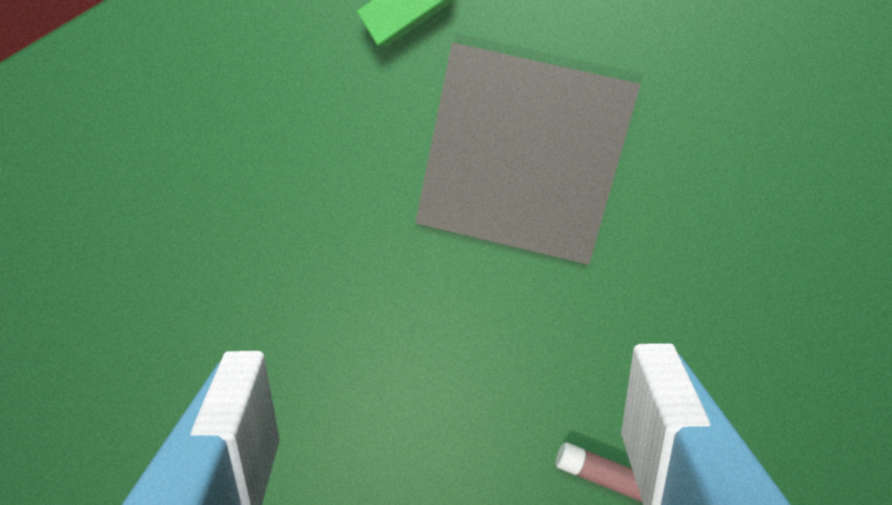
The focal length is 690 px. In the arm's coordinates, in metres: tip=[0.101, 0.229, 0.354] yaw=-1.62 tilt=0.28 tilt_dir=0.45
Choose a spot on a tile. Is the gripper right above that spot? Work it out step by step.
Tile: pixel (524, 152)
Going straight down, the gripper lands at: (512, 166)
Offset right in the picture ~ 0.006 m
Offset up in the picture ~ 0.008 m
Picture right, in the arm's axes = (cos(yaw), sin(yaw)) = (cos(-1.62), sin(-1.62)) = (-0.049, -0.999)
Picture up, in the arm's axes = (-sin(yaw), cos(yaw)) = (0.999, -0.049)
Move = offset right * picture right + offset up * picture up = 0.006 * (-0.049, -0.999) + 0.008 * (0.999, -0.049) = (0.008, -0.006) m
New position = tip + move = (0.101, 0.229) + (0.008, -0.006) = (0.109, 0.223) m
Distance to move = sqrt(0.008**2 + (-0.006)**2) = 0.010 m
Lined up (within 0.02 m)? 0.010 < 0.02, so yes
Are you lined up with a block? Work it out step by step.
Block: pixel (397, 17)
Going straight down, the gripper lands at: (512, 166)
Offset right in the picture ~ -0.056 m
Offset up in the picture ~ 0.074 m
Picture right, in the arm's axes = (cos(yaw), sin(yaw)) = (cos(-1.62), sin(-1.62)) = (-0.049, -0.999)
Picture up, in the arm's axes = (-sin(yaw), cos(yaw)) = (0.999, -0.049)
Move = offset right * picture right + offset up * picture up = -0.056 * (-0.049, -0.999) + 0.074 * (0.999, -0.049) = (0.077, 0.052) m
New position = tip + move = (0.101, 0.229) + (0.077, 0.052) = (0.178, 0.281) m
Distance to move = sqrt(0.077**2 + 0.052**2) = 0.093 m
Lined up (within 0.02 m)? 0.093 >= 0.02, so no
